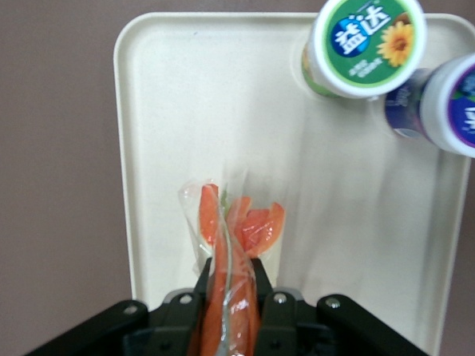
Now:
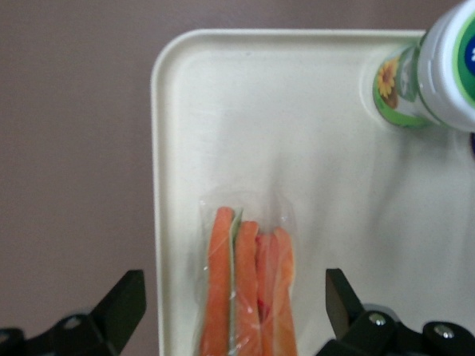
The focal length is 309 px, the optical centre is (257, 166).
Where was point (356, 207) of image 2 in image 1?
[289, 164]
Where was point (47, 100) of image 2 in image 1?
[27, 74]
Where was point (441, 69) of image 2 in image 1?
[315, 49]
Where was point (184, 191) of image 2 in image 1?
[146, 151]
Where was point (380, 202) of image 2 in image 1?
[309, 159]
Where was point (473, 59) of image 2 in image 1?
[336, 41]
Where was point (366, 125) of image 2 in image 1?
[296, 94]
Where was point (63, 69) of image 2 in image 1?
[39, 47]
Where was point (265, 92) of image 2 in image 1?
[211, 66]
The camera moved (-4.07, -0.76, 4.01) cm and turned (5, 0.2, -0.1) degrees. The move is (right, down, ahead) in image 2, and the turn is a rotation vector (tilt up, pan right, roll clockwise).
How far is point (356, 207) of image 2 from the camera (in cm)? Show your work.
Same point in image 1: (289, 164)
Lens distortion: small
Without the rotation = (289, 164) rotated by (-5, -0.2, 0.1) degrees = (288, 191)
Disparity in x = 288 - 356 = -68 px
Pixels from centre = 288 - 257 = 31 px
Depth = (focal length · move right - pixels from centre · move ahead) / disparity = (309 · (-4.07) - 31 · 4.01) / (-68) = (-1257.63 - 124.31) / (-68) = -1381.94 / (-68) = 20.3 cm
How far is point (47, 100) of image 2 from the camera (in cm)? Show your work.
Same point in image 1: (27, 74)
Lens distortion: small
Without the rotation = (27, 74) rotated by (-5, -0.2, 0.1) degrees = (30, 102)
Disparity in x = 30 - 47 = -17 px
Pixels from centre = 30 - 257 = -227 px
Depth = (focal length · move right - pixels from centre · move ahead) / disparity = (309 · (-4.07) - (-227) · 4.01) / (-17) = (-1257.63 - (-910.27)) / (-17) = -347.36 / (-17) = 20.4 cm
